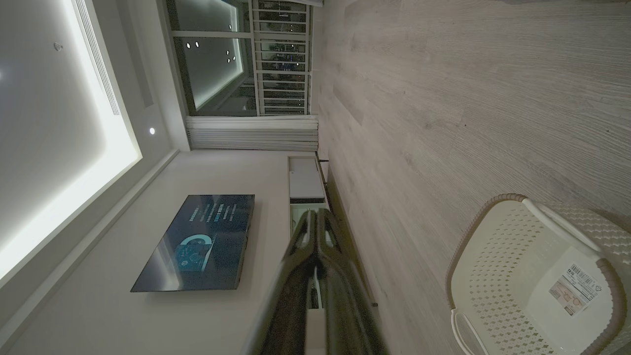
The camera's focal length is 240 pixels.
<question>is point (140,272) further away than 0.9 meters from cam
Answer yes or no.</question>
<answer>Yes</answer>
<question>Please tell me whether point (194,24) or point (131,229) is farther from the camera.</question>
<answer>point (194,24)</answer>
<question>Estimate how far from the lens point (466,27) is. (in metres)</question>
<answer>0.67</answer>
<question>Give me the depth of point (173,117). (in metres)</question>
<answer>3.84</answer>
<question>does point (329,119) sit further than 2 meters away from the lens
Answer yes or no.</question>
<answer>Yes</answer>
